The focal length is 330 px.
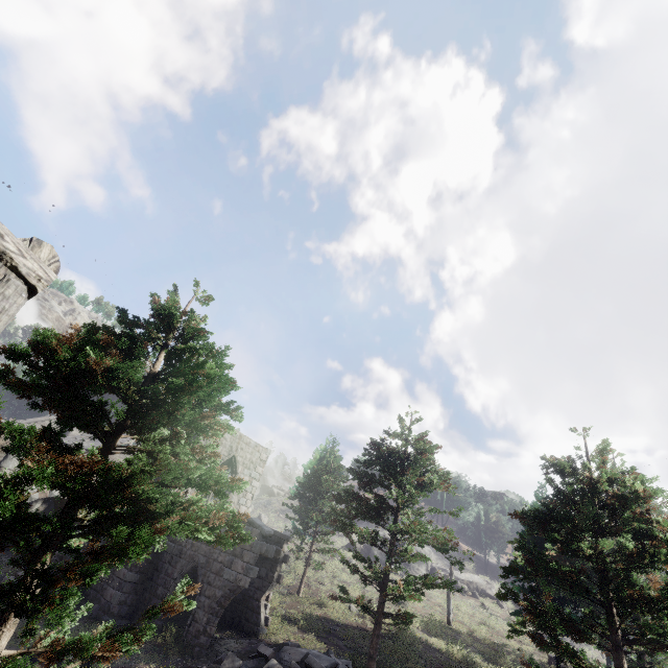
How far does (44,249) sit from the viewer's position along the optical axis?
4191mm

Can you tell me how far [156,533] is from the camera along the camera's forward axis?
478 centimetres

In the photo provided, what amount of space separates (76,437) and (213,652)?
20.9 metres

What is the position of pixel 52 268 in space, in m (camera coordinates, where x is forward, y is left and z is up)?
(4.23, 3.57, 0.83)

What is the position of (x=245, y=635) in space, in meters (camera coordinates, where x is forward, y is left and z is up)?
(15.29, 4.04, -13.78)

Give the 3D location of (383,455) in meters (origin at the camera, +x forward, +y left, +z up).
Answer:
(16.56, -2.46, -6.03)

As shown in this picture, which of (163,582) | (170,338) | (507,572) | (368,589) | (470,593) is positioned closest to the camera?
(170,338)

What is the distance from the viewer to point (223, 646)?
13664mm

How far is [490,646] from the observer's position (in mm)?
23656

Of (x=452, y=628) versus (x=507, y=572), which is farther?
(x=452, y=628)

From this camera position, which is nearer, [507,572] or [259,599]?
[507,572]

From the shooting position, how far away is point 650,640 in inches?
297

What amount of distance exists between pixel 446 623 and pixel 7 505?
32511 millimetres

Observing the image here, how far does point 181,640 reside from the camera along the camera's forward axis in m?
13.2

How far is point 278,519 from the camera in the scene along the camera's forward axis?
208 ft

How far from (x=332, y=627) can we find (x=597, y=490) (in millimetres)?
16793

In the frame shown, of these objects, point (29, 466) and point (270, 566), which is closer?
point (29, 466)

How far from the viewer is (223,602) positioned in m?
13.7

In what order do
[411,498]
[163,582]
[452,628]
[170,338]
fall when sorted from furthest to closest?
[452,628] → [163,582] → [411,498] → [170,338]

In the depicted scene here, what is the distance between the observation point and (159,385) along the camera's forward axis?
6.98m

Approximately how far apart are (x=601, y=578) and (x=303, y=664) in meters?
10.7

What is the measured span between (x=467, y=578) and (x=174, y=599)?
5184 centimetres

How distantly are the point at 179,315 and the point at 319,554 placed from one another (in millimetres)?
39818
